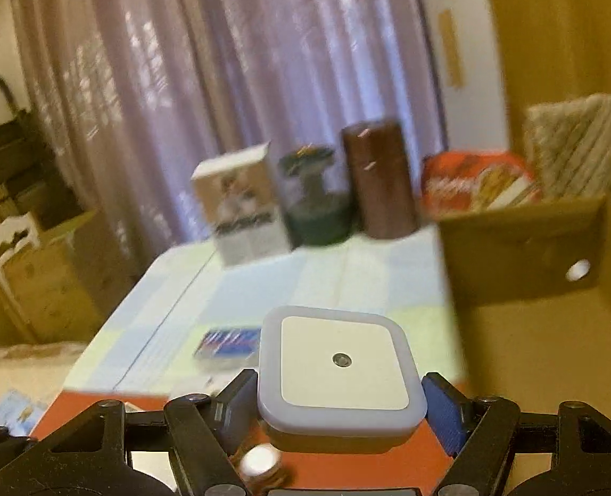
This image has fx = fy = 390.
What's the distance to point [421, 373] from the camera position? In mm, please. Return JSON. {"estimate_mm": 388}
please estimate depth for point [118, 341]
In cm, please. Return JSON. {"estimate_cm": 60}
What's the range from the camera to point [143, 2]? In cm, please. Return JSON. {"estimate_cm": 135}
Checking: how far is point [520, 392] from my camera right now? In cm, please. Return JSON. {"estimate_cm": 32}
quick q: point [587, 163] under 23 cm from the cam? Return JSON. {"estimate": false}
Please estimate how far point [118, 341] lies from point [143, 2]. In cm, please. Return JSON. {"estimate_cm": 146}
